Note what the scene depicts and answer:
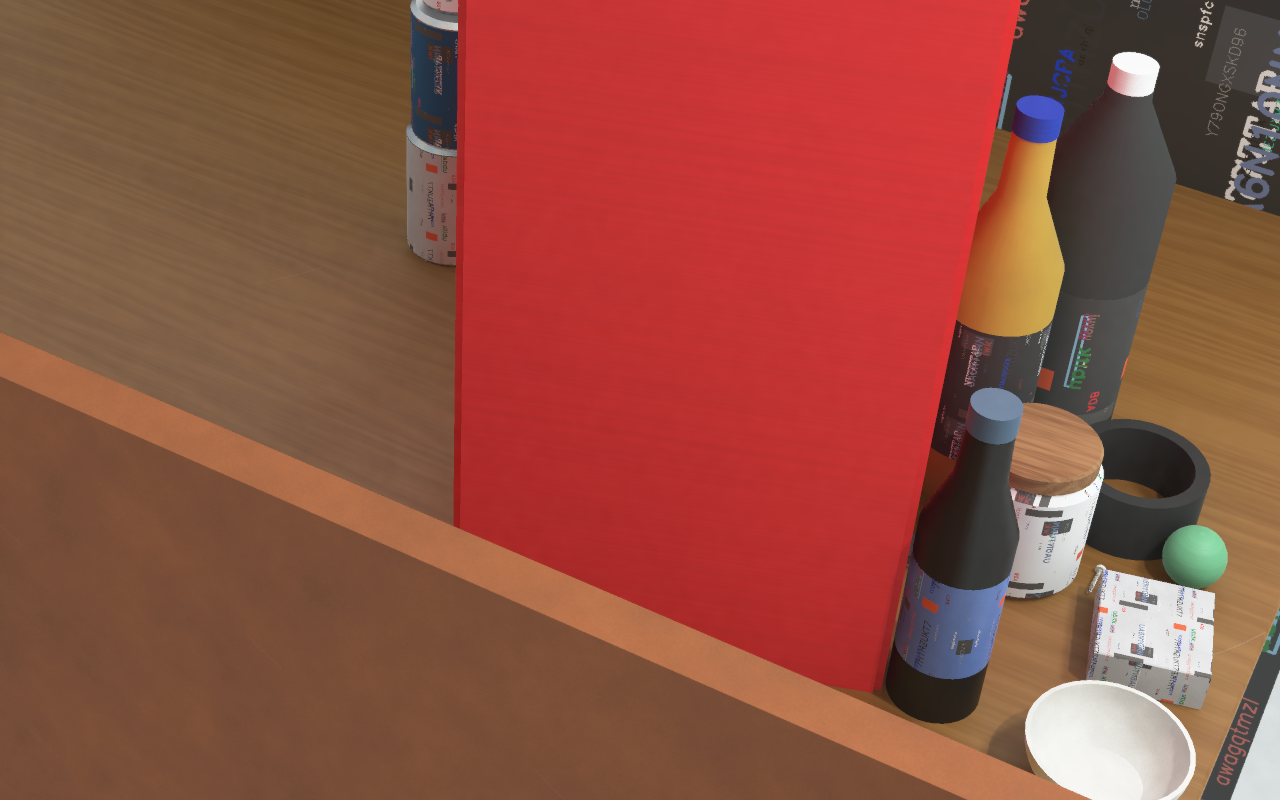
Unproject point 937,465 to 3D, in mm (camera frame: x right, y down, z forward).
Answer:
(209, 46, 1386)

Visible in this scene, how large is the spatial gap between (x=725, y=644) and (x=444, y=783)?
0.14m

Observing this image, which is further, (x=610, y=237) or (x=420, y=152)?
(x=420, y=152)

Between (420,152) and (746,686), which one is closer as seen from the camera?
(746,686)

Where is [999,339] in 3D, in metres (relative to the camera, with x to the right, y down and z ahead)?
(0.238, -0.040, 1.306)

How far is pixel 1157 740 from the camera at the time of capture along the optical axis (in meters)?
1.21

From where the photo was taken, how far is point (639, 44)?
100.0cm

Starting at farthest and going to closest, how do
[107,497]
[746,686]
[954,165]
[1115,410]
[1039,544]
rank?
1. [1115,410]
2. [1039,544]
3. [954,165]
4. [107,497]
5. [746,686]

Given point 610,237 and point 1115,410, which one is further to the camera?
point 1115,410

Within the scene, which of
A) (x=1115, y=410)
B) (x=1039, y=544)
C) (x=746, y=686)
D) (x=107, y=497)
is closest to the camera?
(x=746, y=686)

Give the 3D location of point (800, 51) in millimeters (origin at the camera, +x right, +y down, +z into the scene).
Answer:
(80, -174, 987)

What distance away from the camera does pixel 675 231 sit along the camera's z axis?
106.4 cm

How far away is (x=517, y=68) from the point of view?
3.346 feet

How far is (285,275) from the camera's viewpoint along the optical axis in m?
1.56

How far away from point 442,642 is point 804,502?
519 millimetres

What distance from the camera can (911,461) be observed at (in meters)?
1.13

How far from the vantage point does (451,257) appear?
157.7cm

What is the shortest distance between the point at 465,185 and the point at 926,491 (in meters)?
0.48

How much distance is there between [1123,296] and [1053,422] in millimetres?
106

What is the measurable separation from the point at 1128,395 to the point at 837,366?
49.0 centimetres

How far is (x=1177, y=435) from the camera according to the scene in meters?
1.40

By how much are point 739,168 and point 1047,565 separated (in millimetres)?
415

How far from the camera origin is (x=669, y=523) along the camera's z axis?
1.19 metres
